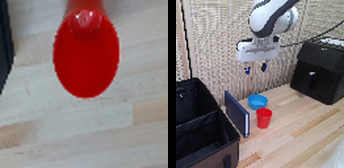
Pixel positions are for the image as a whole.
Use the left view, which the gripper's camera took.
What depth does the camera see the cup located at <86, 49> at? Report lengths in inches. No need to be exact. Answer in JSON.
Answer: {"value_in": 12}
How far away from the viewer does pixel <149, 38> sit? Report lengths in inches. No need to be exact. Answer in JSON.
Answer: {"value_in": 13}
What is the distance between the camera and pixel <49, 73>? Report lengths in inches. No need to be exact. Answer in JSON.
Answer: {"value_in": 13}
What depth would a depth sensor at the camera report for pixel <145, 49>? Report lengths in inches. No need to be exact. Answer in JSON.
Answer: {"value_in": 13}
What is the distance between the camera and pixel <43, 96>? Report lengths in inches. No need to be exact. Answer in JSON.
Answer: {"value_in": 14}
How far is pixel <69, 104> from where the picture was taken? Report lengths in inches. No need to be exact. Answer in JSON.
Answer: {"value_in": 14}
